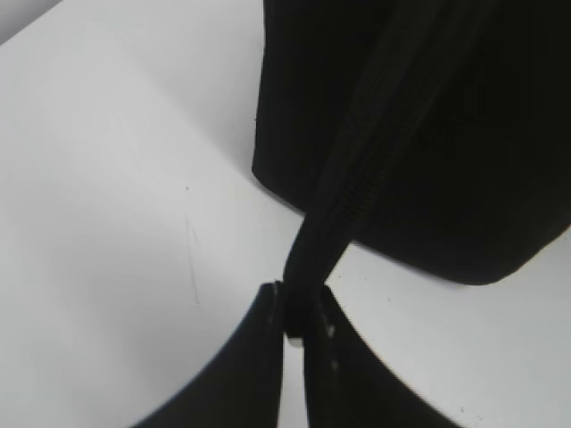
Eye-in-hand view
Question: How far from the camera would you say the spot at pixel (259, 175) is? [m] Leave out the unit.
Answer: 0.268

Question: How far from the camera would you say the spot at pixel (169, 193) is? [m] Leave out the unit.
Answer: 0.277

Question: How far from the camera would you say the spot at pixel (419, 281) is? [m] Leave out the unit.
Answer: 0.251

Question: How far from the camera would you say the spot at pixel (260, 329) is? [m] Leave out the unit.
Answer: 0.092

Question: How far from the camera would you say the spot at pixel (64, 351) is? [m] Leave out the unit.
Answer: 0.253

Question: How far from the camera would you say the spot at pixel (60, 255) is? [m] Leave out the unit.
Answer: 0.270

